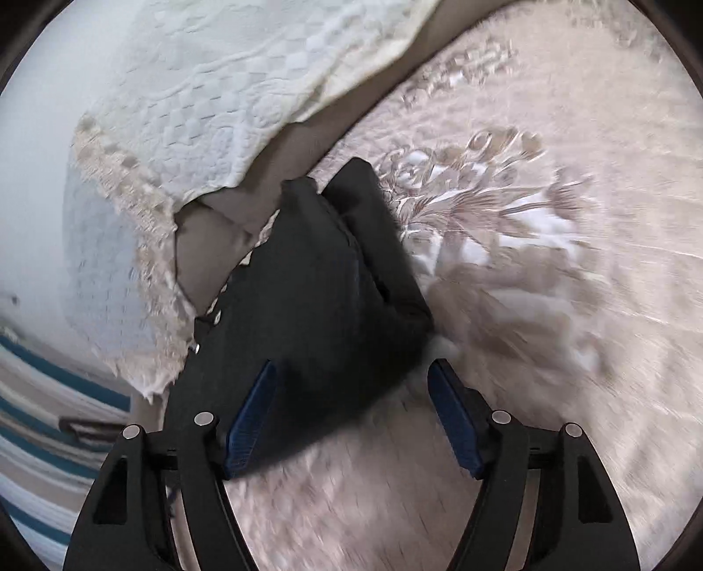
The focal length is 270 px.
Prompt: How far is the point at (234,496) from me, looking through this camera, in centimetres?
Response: 23.2 cm.

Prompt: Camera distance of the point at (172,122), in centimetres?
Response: 28.9 cm.

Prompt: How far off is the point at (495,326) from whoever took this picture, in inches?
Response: 4.4 in.

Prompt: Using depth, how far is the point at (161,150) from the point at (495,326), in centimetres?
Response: 49.4 cm.

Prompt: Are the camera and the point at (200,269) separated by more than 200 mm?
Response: Yep.

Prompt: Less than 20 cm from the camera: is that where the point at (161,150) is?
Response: Nope.

